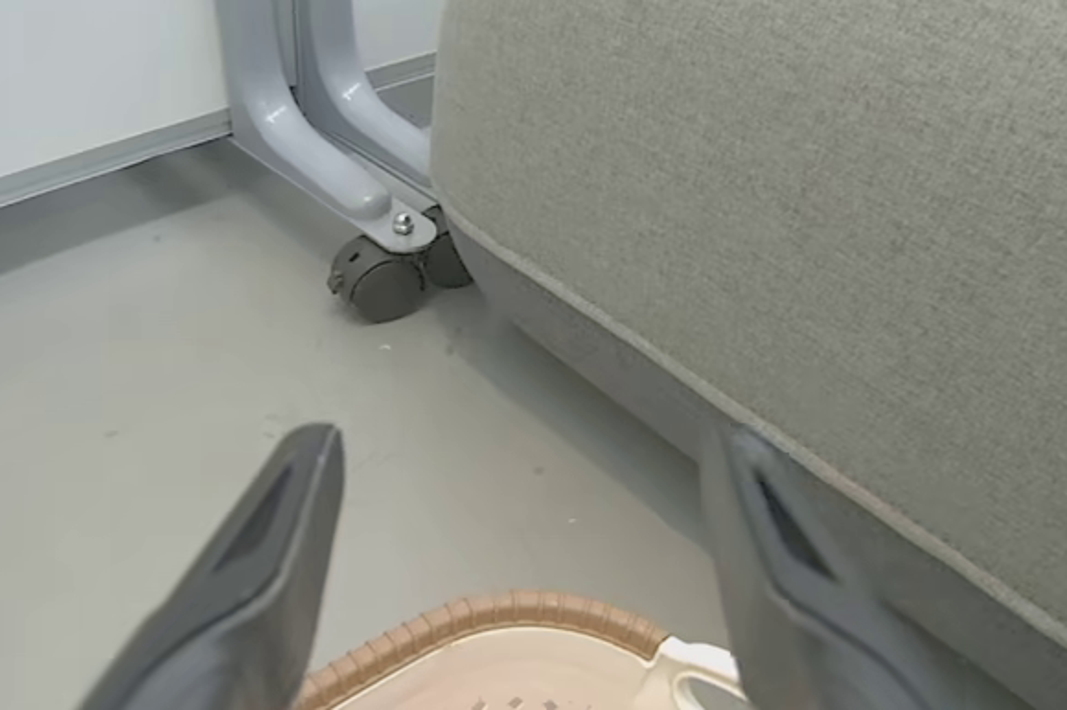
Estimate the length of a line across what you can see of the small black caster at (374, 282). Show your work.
Real span ≈ 6.6 cm
Opposite edges: (332, 265), (422, 302)
Apparent span = √((422 − 332)² + (302 − 265)²) = 97 px
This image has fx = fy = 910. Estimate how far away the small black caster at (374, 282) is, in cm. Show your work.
Depth = focal length × real span ÷ apparent span = 910 × 6.6 ÷ 97 = 61.9 cm
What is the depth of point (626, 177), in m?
0.412
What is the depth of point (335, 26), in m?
0.675
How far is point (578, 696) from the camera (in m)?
0.313
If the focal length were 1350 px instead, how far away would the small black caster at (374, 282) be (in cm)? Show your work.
Depth = focal length × real span ÷ apparent span = 1350 × 6.6 ÷ 97 = 91.9 cm
